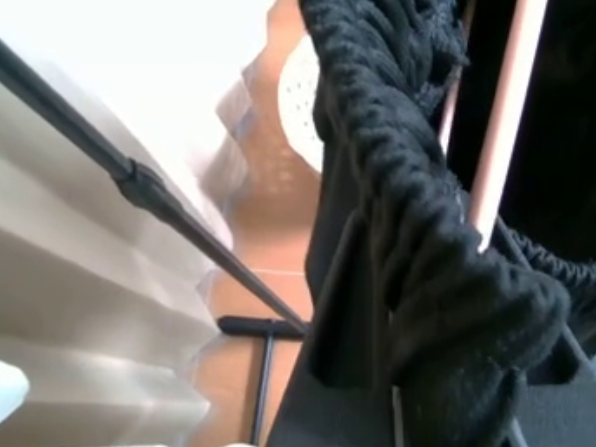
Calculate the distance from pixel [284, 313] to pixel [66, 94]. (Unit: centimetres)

50.8 cm

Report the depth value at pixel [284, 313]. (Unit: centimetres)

105.3 cm

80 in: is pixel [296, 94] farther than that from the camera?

No

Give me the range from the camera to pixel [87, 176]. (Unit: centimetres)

85.1 cm

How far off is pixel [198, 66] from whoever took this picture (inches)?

45.8 in

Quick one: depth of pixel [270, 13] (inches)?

63.9 in

